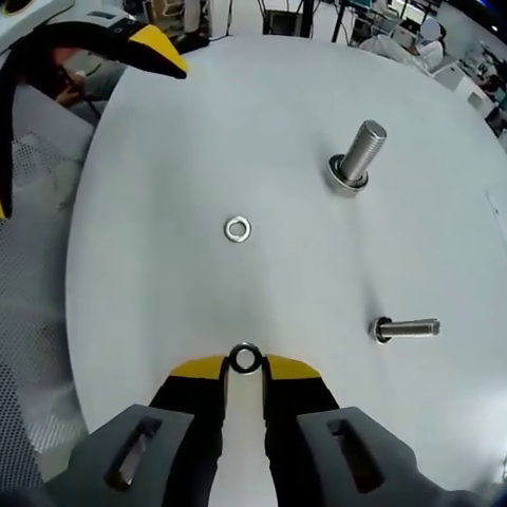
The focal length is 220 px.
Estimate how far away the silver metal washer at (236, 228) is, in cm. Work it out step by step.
True size ≈ 1.8 cm
Edges: (228, 220), (246, 238)
Size in the image = √((246 - 228)² + (238 - 220)²) = 25 px
Depth = focal length × true size / size in the image = 220 × 1.8 / 25 = 15.8 cm
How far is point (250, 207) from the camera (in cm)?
16.1
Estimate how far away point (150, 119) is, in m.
0.198
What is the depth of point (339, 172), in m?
0.151
